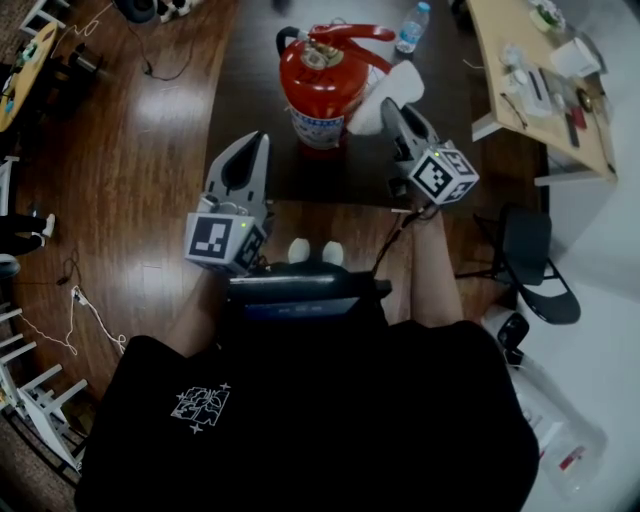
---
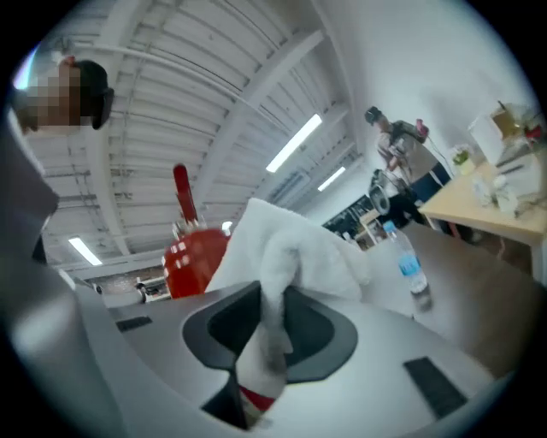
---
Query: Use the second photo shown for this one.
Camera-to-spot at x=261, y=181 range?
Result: 3.53 metres
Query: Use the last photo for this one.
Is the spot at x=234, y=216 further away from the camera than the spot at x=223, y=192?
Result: yes
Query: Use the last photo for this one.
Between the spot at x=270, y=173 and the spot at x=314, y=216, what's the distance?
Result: 3.09 metres
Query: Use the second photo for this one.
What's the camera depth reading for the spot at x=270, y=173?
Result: 3.33 metres
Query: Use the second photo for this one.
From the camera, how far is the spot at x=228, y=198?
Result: 3.29 metres
